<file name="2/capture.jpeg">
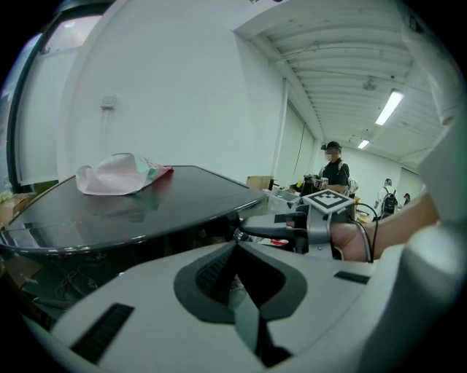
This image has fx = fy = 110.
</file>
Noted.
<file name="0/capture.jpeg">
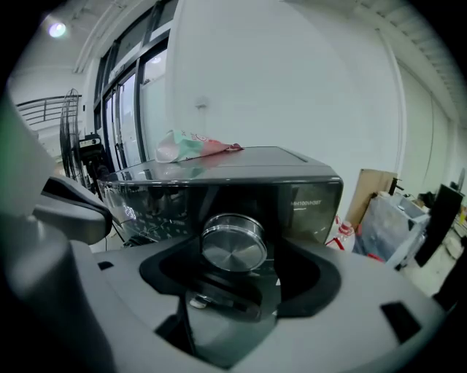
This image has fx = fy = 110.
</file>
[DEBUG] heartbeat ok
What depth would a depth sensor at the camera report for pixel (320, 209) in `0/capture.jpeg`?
8.4 cm.

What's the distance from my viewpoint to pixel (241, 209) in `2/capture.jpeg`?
18.3 cm.

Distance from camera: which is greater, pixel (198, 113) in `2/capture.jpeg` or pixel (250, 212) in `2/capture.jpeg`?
Pixel (198, 113) in `2/capture.jpeg`.

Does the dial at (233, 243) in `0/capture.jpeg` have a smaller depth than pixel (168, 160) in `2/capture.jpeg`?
Yes.

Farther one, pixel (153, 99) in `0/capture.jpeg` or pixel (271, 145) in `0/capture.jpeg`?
Pixel (153, 99) in `0/capture.jpeg`.

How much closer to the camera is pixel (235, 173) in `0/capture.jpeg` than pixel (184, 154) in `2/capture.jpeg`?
70.0 cm.

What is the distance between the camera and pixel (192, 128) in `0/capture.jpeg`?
84.2 cm.

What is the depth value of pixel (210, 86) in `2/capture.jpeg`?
72.5 cm.

